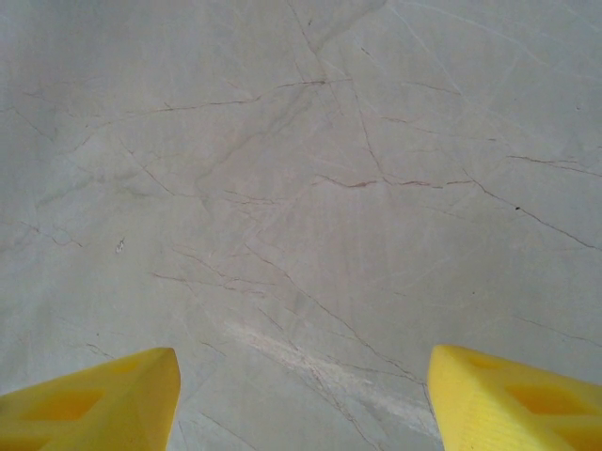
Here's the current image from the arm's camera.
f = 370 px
From where the camera stands, is pixel (576, 229) or pixel (174, 294) closer?
pixel (576, 229)
From where the camera stands, is pixel (503, 85) or pixel (283, 285) closer?
pixel (503, 85)
what depth is pixel (411, 410) at
Use m.
0.156 m
In this picture, how far from the camera is pixel (467, 289) in m?
0.148 m
